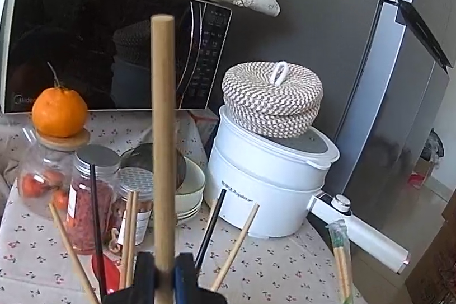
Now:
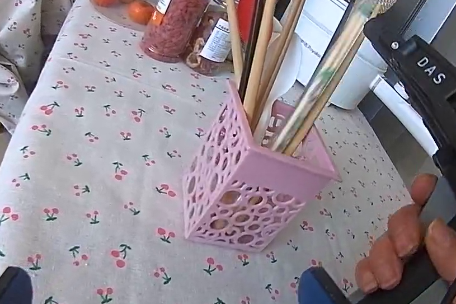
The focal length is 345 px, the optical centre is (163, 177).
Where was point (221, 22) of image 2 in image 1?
[127, 213]
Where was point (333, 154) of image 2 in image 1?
[267, 299]
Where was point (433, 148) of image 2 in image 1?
[381, 255]
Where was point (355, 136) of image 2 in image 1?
[300, 262]
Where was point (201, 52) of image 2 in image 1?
[118, 240]
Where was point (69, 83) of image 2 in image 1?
out of view
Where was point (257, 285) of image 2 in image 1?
out of view
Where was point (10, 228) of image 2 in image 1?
out of view
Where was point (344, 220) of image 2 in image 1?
out of view
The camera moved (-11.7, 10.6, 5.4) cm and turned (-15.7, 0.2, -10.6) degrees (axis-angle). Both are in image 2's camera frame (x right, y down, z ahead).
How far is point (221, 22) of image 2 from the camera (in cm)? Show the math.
In image 1: (127, 213)
Lens distortion: too large to triangulate
Depth: about 39.2 cm
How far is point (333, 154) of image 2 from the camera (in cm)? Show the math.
In image 1: (267, 299)
Lens distortion: too large to triangulate
Depth: about 45.5 cm
